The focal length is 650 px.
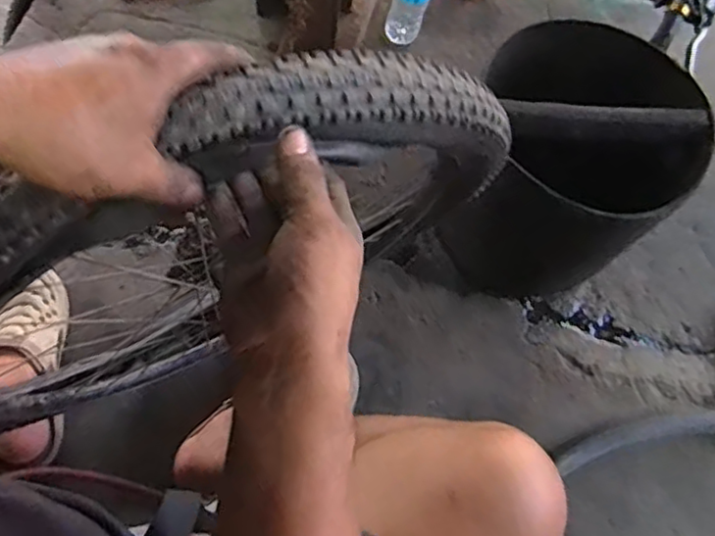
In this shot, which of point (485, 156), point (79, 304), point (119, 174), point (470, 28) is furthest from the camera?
point (470, 28)

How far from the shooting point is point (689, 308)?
1.074 metres

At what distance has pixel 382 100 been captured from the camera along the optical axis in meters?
0.436

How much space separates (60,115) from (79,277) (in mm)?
792

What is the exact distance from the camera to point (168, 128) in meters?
0.366

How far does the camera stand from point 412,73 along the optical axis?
0.459 m

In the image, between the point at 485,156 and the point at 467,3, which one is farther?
the point at 467,3

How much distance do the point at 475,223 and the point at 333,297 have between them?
0.710 metres

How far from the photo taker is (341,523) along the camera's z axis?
0.348 meters

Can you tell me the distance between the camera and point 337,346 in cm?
35.5

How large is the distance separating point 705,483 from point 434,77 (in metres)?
0.820

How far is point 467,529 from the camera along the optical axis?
467 millimetres

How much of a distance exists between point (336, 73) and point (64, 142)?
0.584 ft

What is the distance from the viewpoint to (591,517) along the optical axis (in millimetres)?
993

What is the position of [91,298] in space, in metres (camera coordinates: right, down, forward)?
(-0.445, 0.051, 1.055)

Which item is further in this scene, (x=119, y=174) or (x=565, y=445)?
(x=565, y=445)

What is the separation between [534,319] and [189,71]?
0.783 m

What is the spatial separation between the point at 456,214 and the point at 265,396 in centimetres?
73.3

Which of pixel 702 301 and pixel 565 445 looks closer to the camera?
pixel 565 445

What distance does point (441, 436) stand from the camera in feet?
1.705

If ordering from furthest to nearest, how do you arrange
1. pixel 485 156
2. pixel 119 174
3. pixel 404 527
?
pixel 485 156
pixel 404 527
pixel 119 174

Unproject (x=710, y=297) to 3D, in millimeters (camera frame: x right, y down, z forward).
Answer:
(562, 47, 1071)

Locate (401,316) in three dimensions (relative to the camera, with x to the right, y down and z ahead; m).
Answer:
(0.069, 0.078, 1.029)
